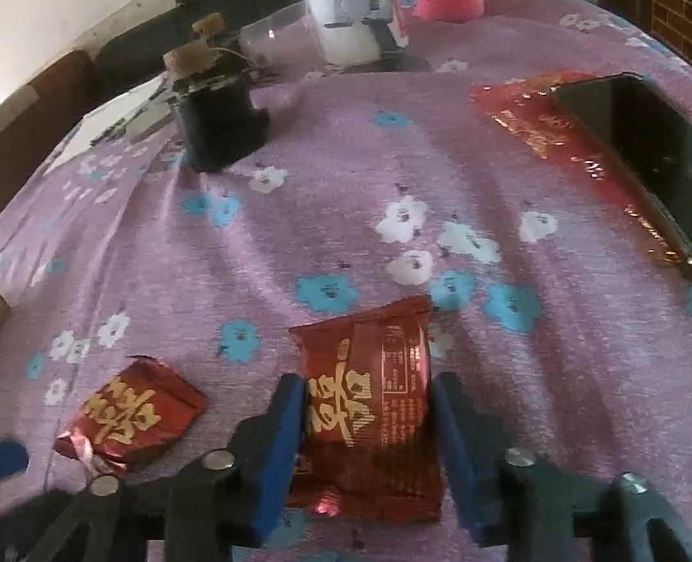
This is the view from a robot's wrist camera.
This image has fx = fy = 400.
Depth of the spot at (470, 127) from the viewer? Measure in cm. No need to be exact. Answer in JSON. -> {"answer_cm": 21}
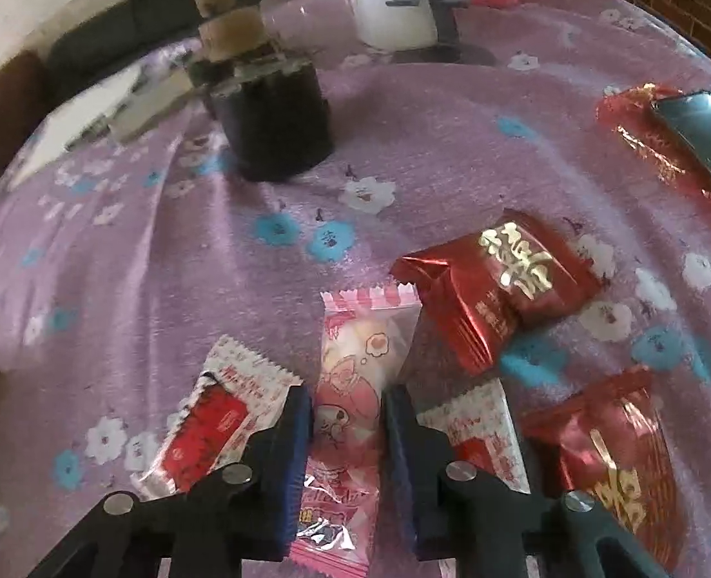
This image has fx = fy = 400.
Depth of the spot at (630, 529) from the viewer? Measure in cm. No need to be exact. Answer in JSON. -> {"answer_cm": 7}
